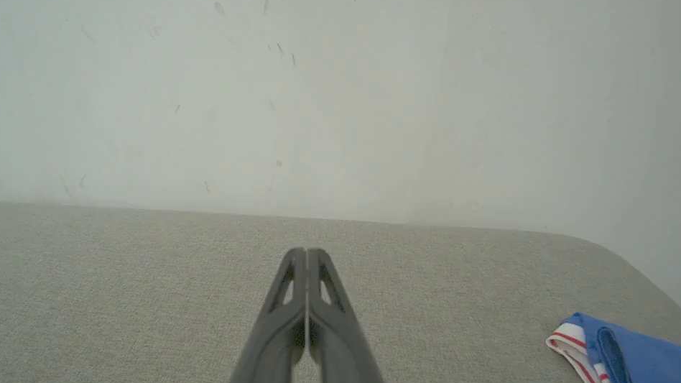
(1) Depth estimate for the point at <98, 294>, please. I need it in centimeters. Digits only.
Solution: 29.4
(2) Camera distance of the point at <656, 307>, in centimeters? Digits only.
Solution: 35.3
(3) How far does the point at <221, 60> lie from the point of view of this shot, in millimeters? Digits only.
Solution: 491
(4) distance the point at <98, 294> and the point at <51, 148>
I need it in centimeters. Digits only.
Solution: 42.2
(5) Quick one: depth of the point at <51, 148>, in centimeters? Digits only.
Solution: 56.3
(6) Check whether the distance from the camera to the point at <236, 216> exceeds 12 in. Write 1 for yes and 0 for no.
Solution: 1
